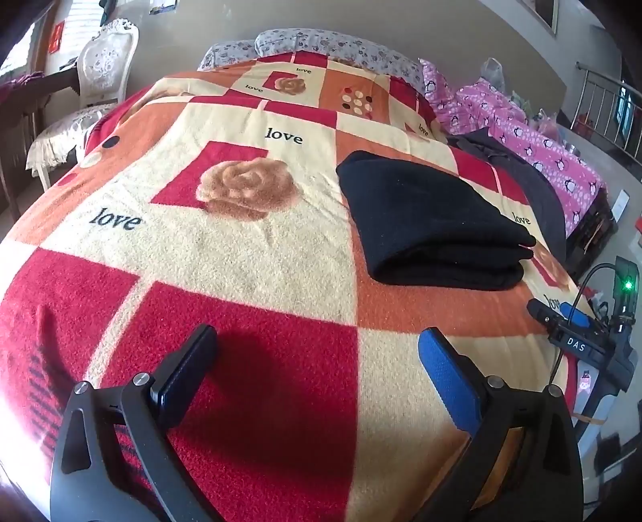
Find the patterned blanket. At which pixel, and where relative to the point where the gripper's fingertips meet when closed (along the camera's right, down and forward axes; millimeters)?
(249, 257), offset (-46, -38, 30)

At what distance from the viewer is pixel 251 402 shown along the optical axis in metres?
0.10

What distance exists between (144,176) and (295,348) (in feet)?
0.78

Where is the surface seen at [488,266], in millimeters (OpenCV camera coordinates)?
(155, 4, 186)

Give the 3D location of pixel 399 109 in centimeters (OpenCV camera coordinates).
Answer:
(31.2, -58.6, 78.1)

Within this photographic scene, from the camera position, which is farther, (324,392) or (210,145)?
(210,145)

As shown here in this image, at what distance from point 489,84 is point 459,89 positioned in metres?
0.24

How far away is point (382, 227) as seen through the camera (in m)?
0.18

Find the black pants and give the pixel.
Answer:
(433, 224)

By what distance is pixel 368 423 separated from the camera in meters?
0.10

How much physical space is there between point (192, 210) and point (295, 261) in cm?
9.9

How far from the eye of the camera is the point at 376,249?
171mm

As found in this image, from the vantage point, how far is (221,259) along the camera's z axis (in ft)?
0.50

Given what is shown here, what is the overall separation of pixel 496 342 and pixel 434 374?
108mm

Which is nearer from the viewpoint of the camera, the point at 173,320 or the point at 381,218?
the point at 173,320

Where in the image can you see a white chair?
(92, 88)

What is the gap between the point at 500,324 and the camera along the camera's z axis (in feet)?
0.55

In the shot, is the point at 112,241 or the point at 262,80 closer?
the point at 112,241

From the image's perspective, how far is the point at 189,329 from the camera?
0.369 feet

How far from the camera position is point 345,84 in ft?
2.33
